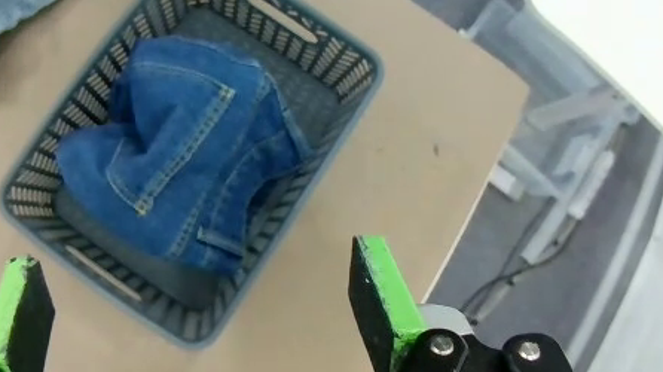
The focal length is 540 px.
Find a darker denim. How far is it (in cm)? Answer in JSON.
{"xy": [201, 131], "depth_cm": 42.0}
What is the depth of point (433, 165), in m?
0.589
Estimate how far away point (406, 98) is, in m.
0.600
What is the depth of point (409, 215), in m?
0.575
